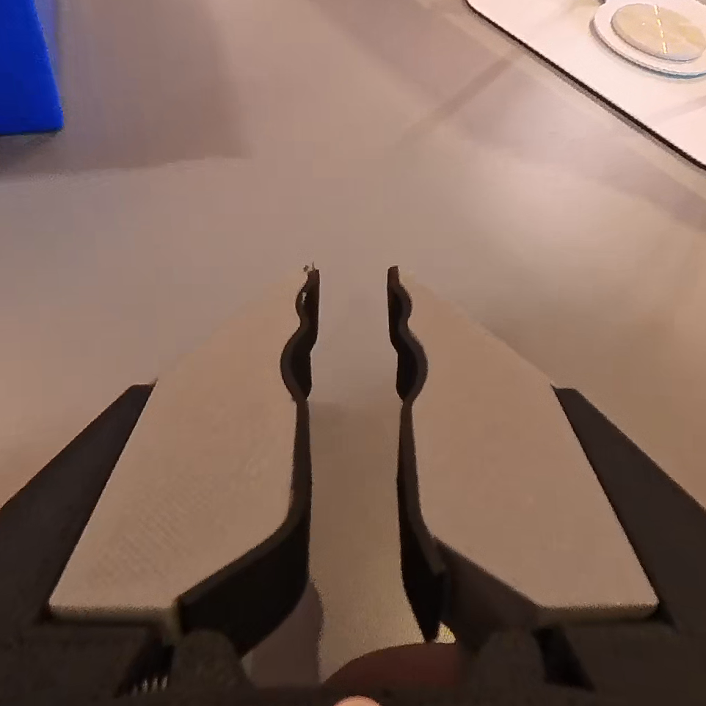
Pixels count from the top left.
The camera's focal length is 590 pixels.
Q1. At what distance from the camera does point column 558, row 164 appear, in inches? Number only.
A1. 12.1

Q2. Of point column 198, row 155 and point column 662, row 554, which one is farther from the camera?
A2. point column 198, row 155

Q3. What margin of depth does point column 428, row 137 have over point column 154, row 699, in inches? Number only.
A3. 9.9

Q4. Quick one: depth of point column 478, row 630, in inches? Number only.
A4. 2.8

